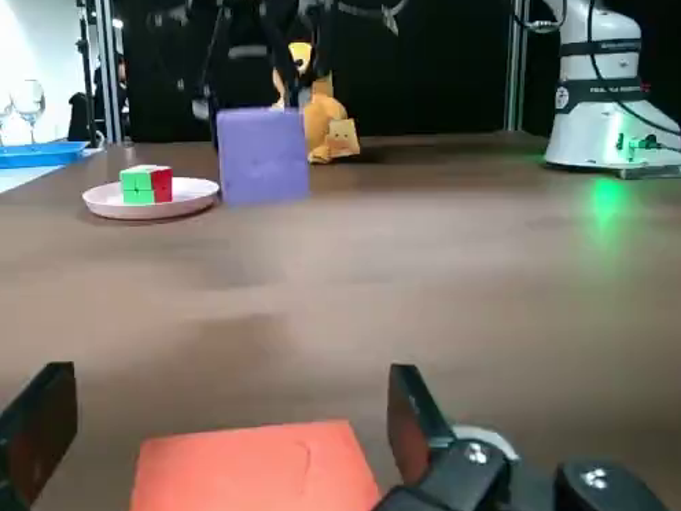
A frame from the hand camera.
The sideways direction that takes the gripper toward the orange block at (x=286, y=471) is right.
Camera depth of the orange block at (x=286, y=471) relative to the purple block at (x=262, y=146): closer.
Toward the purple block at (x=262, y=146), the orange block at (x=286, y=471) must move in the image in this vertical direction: up.
